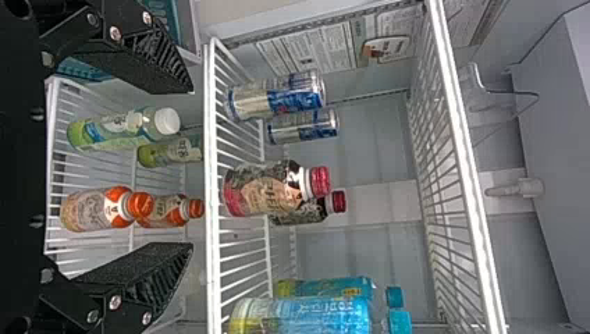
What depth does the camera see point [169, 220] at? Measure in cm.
58.0 cm
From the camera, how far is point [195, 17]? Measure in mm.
364 mm
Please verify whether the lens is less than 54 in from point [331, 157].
yes
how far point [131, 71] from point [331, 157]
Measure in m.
0.568 m
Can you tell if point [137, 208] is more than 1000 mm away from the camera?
no
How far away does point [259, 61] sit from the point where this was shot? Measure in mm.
498 mm
